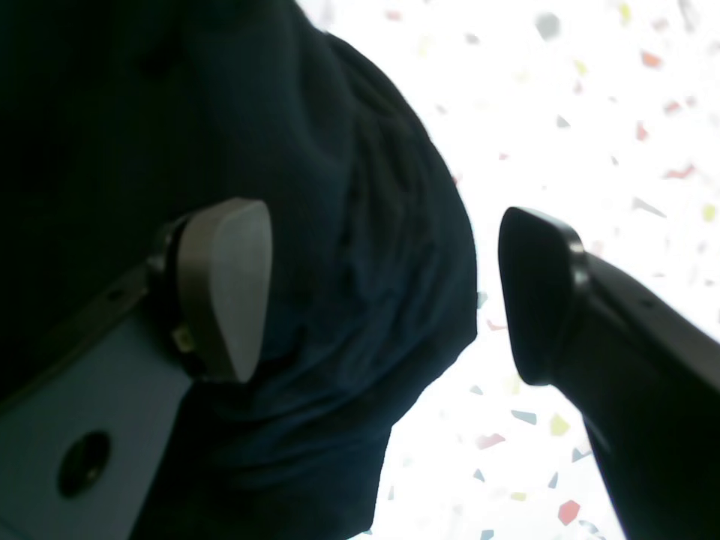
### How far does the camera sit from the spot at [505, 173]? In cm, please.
20.2 cm

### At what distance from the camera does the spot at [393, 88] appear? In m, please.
0.189 m

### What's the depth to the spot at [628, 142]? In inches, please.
8.1 in

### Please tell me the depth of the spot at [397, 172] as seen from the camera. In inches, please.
7.3 in

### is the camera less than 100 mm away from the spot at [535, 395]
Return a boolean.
false

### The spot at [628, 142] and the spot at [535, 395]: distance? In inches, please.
5.5 in

